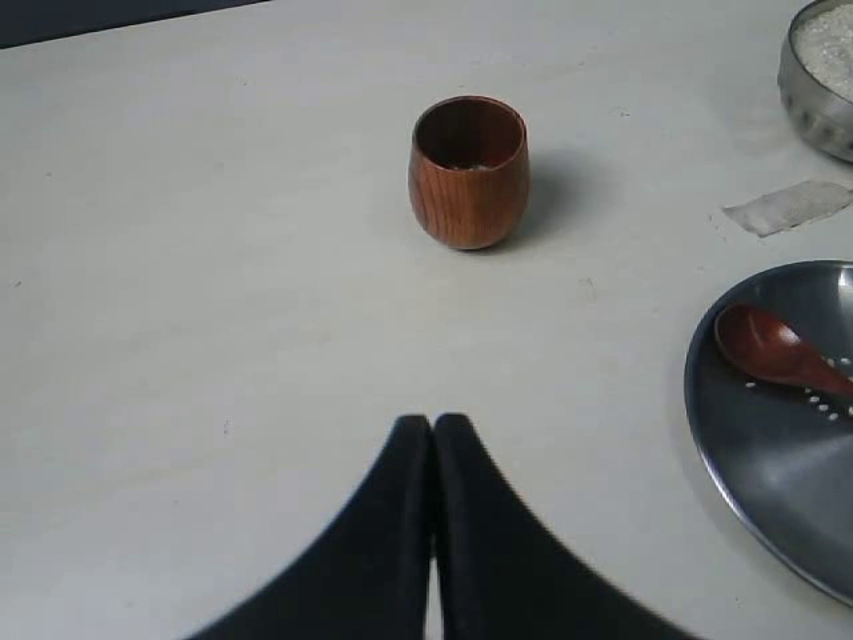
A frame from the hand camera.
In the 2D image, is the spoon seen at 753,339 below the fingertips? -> no
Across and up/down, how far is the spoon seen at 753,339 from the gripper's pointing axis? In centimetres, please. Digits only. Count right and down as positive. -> 18.0, 8.1
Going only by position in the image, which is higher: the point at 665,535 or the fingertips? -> the fingertips
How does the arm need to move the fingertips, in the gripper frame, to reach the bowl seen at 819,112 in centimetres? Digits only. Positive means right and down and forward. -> 25.9, -2.8, 35.0
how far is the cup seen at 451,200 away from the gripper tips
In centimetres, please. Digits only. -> 26.9
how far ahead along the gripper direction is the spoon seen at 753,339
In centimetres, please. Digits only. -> 23.1
